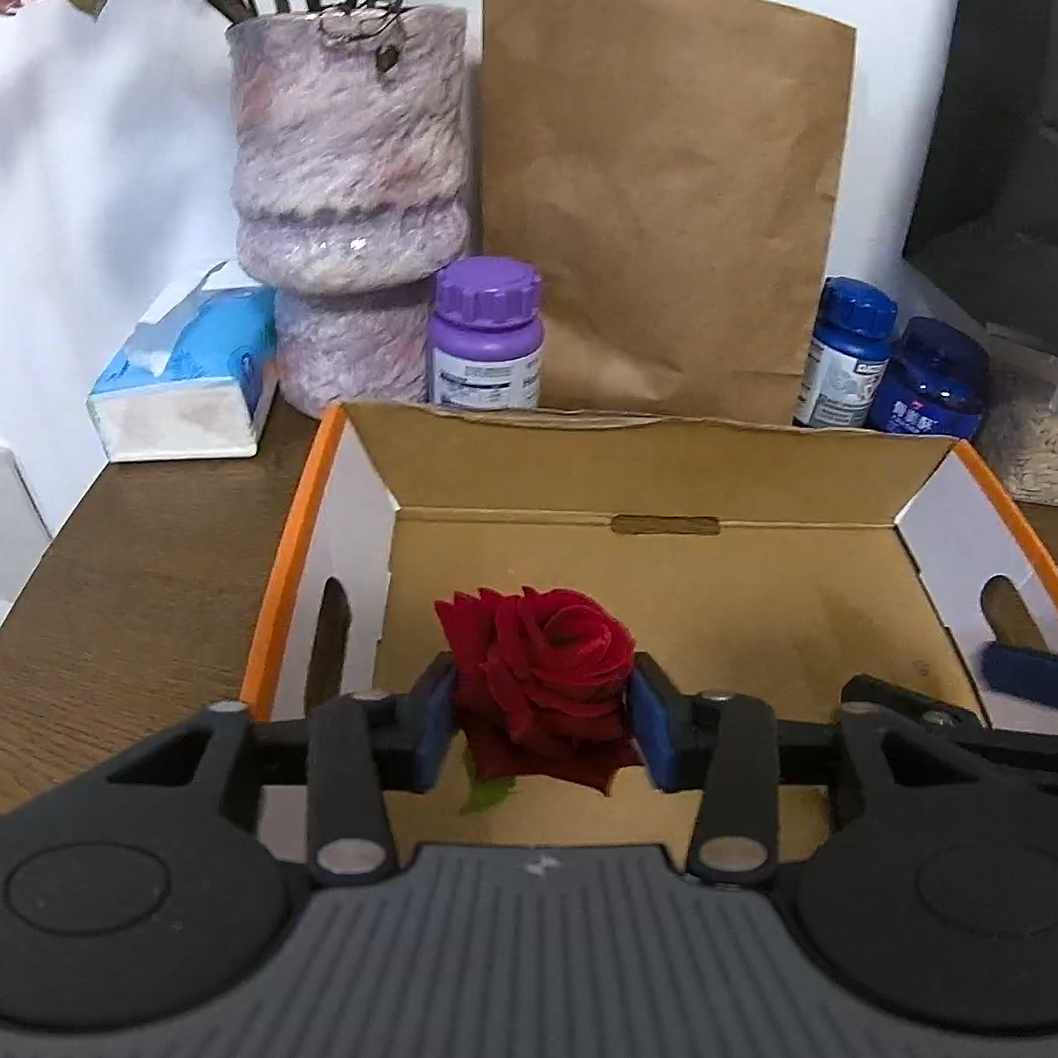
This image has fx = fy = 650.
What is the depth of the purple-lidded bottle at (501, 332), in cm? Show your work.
Actual size: about 6.0 cm
Opposite edges: (428, 332), (543, 332)
Apparent size = 543 - 428 = 115 px
Depth = focal length * actual size / apparent size = 650 * 6.0 / 115 = 33.9 cm
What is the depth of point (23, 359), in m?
0.483
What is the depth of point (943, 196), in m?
0.320
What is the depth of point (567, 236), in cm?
33.9
